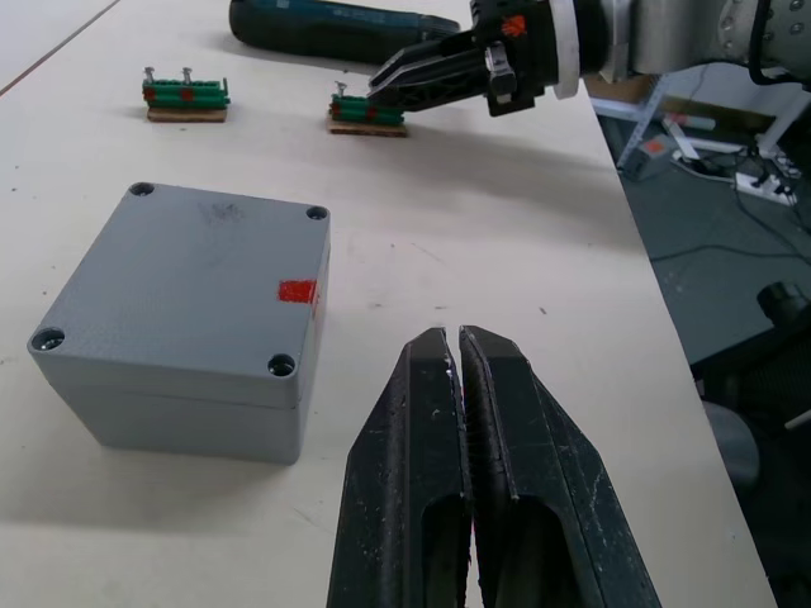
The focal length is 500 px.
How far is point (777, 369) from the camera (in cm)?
57.4
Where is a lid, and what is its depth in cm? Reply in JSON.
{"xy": [189, 272], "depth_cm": 15.3}
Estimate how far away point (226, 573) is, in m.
0.15
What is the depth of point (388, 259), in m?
0.25
